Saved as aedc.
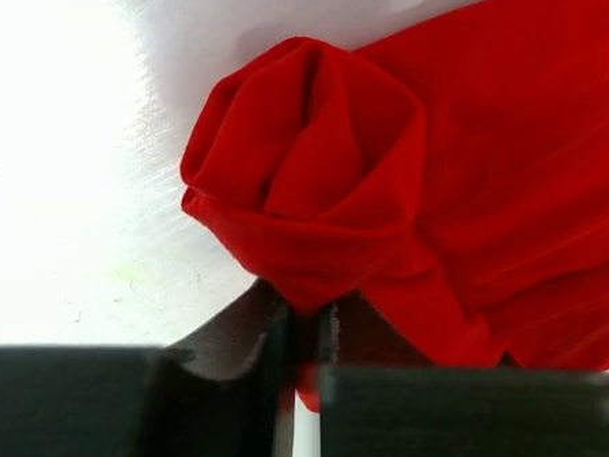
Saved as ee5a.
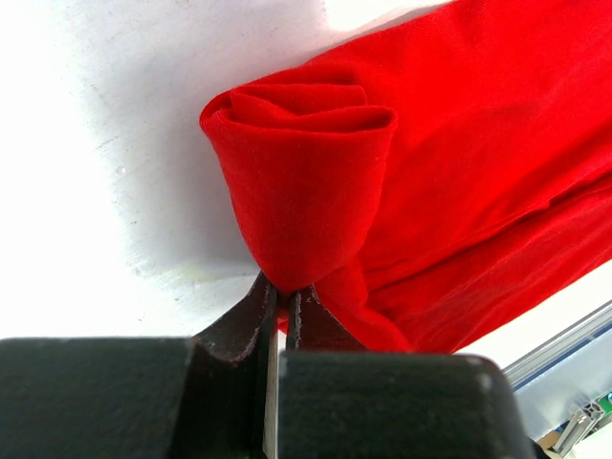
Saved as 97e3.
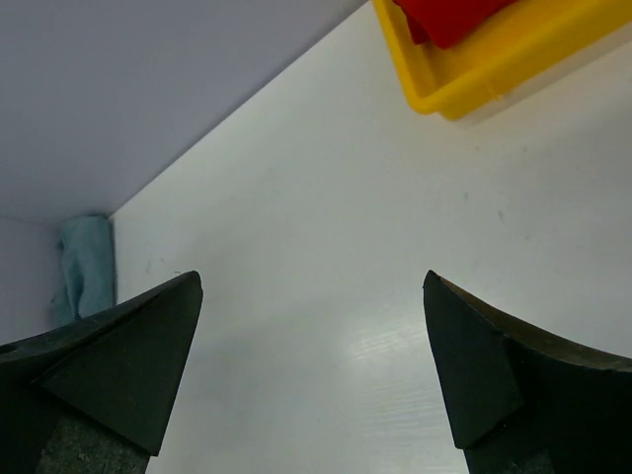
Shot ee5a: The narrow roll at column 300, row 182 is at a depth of 10.7 cm.
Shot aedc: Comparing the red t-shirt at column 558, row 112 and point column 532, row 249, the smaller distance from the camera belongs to the red t-shirt at column 558, row 112.
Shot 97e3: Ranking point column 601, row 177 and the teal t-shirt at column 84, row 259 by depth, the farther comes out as the teal t-shirt at column 84, row 259.
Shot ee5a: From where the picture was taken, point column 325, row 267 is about 13.0 cm away.
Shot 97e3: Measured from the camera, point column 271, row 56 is 54.5 cm away.
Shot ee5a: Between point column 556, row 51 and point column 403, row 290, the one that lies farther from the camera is point column 403, row 290.
